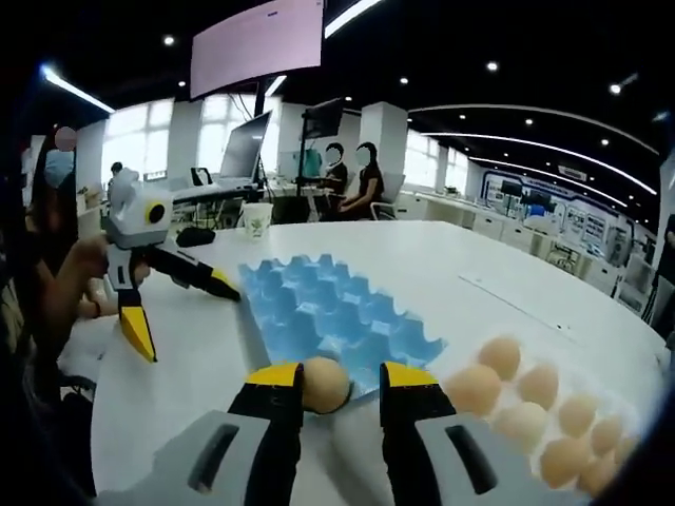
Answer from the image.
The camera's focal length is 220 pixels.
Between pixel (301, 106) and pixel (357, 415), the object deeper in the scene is pixel (301, 106).
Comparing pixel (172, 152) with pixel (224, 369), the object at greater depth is pixel (172, 152).
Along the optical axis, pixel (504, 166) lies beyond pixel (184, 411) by 4897 millimeters.
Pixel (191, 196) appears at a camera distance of 474 millimeters.
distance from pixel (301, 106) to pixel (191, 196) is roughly 4696 millimeters
